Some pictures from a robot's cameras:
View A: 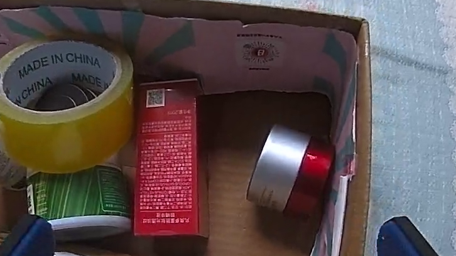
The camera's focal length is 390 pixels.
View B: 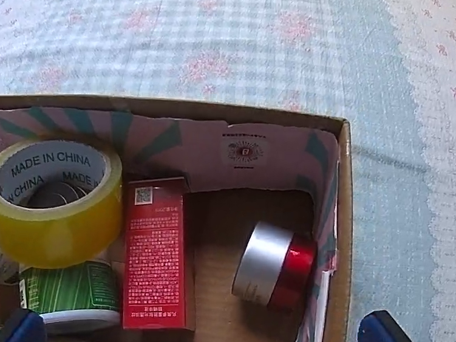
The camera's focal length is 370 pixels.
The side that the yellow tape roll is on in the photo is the left.
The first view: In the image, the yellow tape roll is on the left.
